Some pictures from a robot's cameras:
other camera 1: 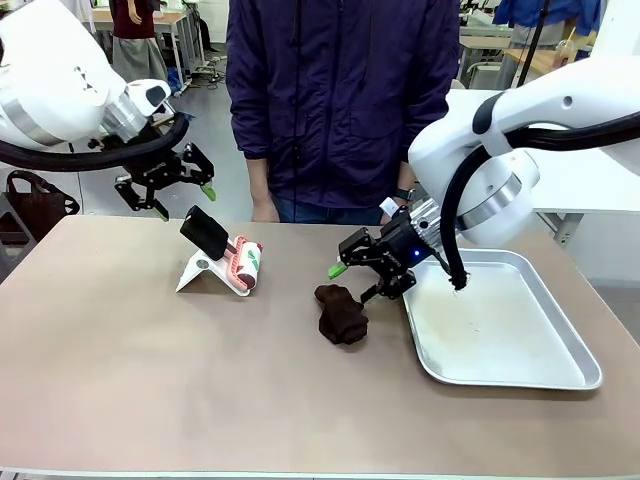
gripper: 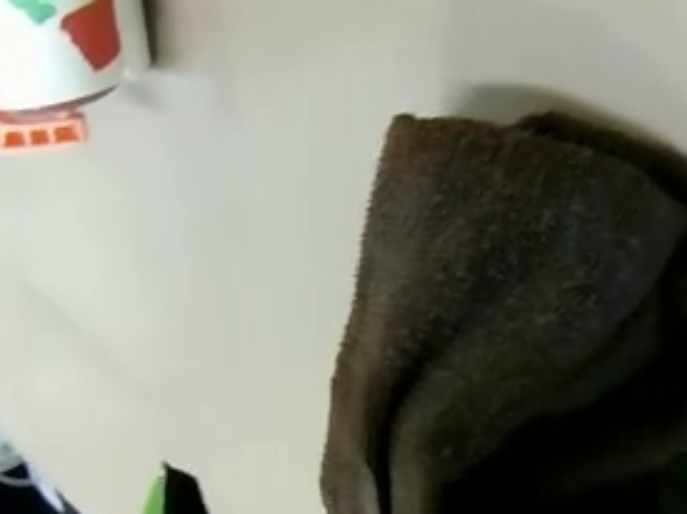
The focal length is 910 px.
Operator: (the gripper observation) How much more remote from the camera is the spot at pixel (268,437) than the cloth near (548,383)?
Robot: Roughly 18.4cm farther from the camera.
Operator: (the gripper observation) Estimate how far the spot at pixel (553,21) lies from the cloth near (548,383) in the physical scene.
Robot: Around 7.5cm.
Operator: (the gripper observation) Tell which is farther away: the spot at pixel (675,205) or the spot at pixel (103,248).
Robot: The farther one is the spot at pixel (103,248).
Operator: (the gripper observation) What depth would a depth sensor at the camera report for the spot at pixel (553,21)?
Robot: Roughly 18.1cm from the viewpoint.
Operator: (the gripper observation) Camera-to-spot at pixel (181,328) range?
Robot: Maybe 36.7cm.
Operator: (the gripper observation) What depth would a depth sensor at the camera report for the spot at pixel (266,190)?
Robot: About 28.4cm from the camera.
